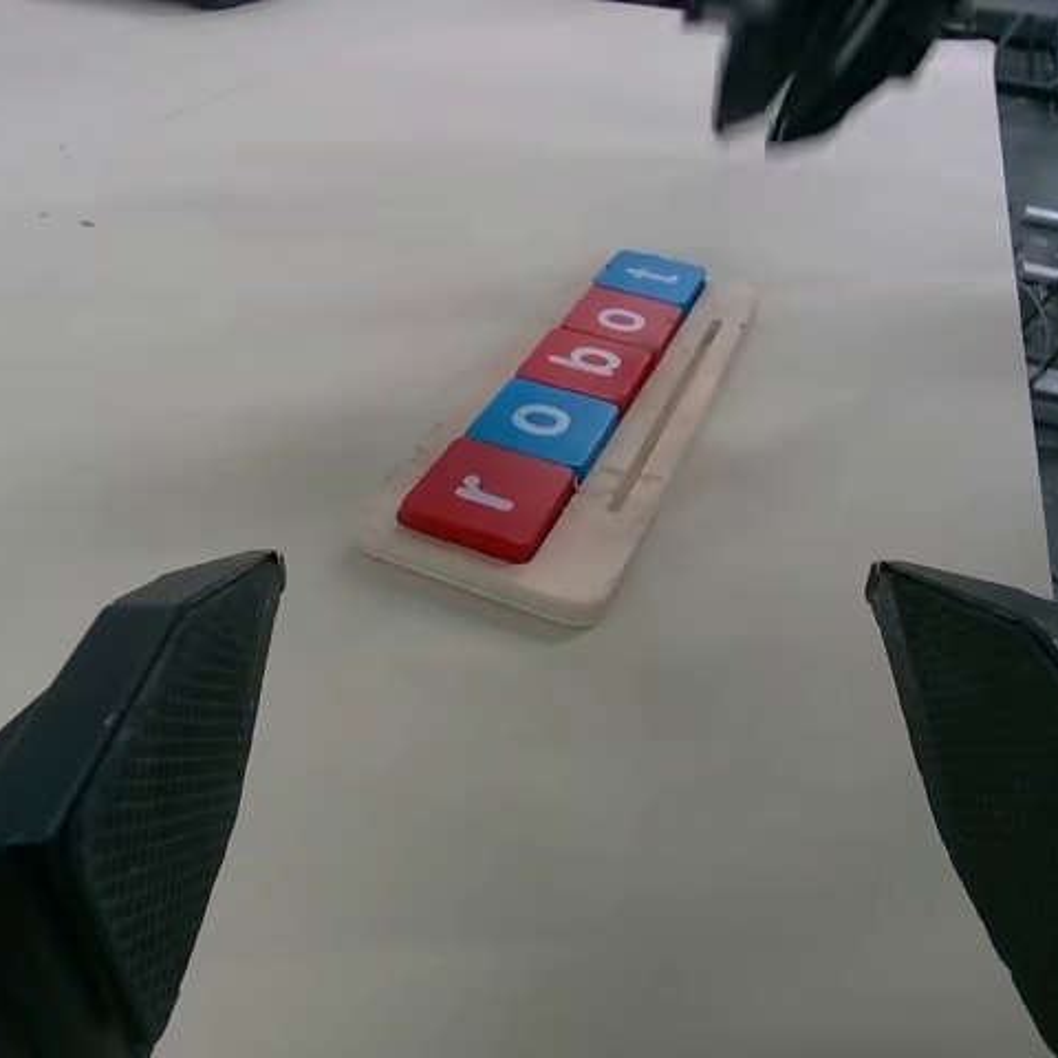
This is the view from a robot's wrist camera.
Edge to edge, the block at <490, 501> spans 0.033 m.
